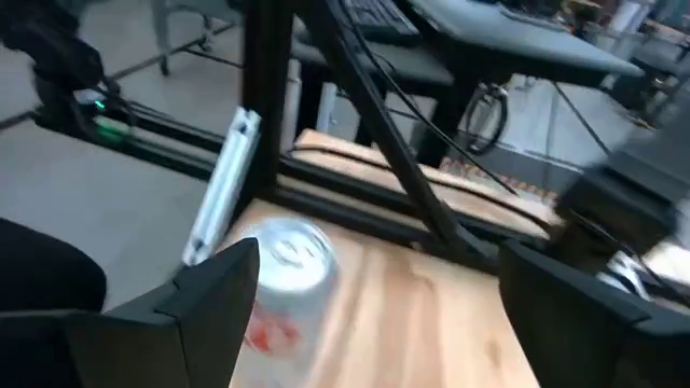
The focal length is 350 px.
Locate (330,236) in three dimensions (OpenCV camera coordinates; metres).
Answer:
(-0.019, 0.043, 0.376)

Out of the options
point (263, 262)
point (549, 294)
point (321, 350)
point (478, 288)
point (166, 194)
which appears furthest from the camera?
point (166, 194)

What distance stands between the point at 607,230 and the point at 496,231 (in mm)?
105

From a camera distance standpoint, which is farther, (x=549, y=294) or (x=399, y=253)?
(x=399, y=253)

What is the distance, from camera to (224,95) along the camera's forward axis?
196.9 centimetres

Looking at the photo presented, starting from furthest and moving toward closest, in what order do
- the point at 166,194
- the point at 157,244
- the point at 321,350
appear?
the point at 166,194
the point at 157,244
the point at 321,350

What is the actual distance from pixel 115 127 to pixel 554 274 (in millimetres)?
441

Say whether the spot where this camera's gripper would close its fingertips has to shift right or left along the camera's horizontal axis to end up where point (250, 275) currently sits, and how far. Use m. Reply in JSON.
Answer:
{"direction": "left", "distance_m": 0.037}

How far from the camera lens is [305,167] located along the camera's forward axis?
40.7 cm

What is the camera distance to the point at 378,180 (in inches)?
17.25

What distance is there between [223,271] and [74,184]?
5.253 ft

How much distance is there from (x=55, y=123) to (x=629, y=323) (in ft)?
1.65

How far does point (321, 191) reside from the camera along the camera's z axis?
40.8cm

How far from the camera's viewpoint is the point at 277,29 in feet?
0.92

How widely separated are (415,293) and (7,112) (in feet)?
6.66

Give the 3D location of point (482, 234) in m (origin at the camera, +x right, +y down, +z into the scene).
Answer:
(0.156, 0.044, 0.406)

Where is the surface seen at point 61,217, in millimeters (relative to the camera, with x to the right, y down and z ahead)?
(-992, 72, 1194)

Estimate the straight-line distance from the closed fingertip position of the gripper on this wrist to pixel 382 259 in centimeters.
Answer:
26.2

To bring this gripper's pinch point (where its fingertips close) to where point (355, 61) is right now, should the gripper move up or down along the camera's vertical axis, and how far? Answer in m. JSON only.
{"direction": "up", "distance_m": 0.136}

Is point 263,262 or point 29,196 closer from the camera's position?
point 263,262

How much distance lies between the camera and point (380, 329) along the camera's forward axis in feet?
0.99

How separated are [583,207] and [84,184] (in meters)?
1.59

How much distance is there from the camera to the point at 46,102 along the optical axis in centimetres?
36.9

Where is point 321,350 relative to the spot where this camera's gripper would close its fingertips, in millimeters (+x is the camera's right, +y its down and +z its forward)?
(-32, 104, 168)

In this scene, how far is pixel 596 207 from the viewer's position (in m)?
0.33

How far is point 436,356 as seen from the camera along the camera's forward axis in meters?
0.29

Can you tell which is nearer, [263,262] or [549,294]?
[549,294]
